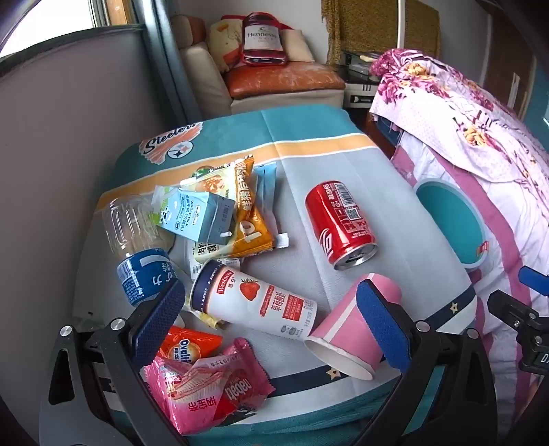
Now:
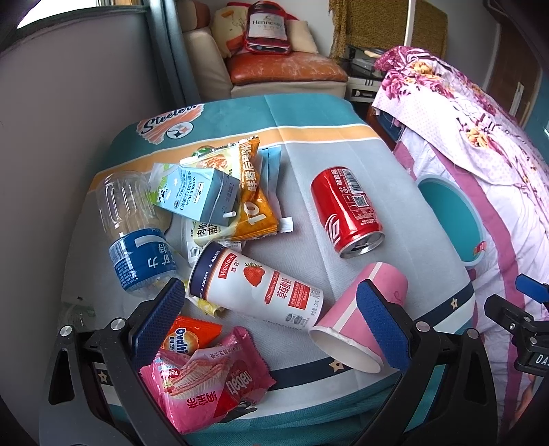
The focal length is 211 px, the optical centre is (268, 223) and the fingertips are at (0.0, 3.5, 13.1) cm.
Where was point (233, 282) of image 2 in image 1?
[230, 297]
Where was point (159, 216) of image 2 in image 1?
[162, 237]
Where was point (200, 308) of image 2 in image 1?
[203, 321]
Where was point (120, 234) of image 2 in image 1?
[126, 255]
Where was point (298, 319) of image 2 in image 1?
[292, 330]
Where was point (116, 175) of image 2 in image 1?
[120, 200]
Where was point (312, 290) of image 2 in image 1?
[306, 302]
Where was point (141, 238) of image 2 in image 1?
[146, 258]
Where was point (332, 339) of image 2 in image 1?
[324, 349]
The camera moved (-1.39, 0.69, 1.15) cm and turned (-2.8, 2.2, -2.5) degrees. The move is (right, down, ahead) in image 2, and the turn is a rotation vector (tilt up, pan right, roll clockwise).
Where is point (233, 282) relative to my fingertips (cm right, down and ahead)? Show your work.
Match in image 1: (230, 297)
Lens distortion: small
Without the rotation = (230, 297) rotated by (2.8, -2.2, 2.5) degrees = (219, 284)
Parallax in x = 219 - 233 = -14 px
Pixels from centre = 219 - 268 = -49 px
Depth = (focal length * move right - pixels from centre * move ahead) / parallax = (211 * (-1.39) - (-49) * 1.15) / (-14) = (-293.29 - (-56.35)) / (-14) = -236.94 / (-14) = 16.9 cm
Right of the camera: about -2.9 cm
Down from the camera: about 5.0 cm
Offset = (right, down, depth) - fingertips = (-2.9, 5.0, 16.9) - (0.0, 3.5, 13.1) = (-2.9, 1.5, 3.8) cm
Between the fingers? no
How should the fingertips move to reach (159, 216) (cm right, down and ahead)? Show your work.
Match in image 1: (162, 237)
Lens distortion: small
Without the rotation = (162, 237) rotated by (2.8, -2.2, 2.5) degrees = (152, 222)
Parallax in x = 152 - 159 = -7 px, too small to triangulate
Estimated depth: about 23.9 cm
Right of the camera: about -13.7 cm
Down from the camera: about -0.8 cm
Offset = (right, down, depth) - fingertips = (-13.7, -0.8, 23.9) - (0.0, 3.5, 13.1) = (-13.7, -4.3, 10.8) cm
Between the fingers? no
